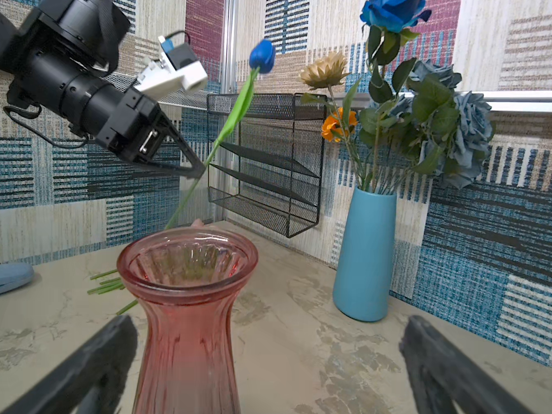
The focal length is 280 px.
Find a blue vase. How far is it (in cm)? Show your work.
Position in the image: (361, 285)
Endpoints: (357, 320), (373, 194)
Apparent size = √((373 - 357)² + (320 - 194)²) = 127 px
Actual size ≈ 21.1 cm
Depth = focal length × actual size / apparent size = 280 × 21.1 / 127 = 46.5 cm
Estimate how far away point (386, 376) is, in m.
0.387
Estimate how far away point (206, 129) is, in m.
0.911
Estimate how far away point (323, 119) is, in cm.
65.8
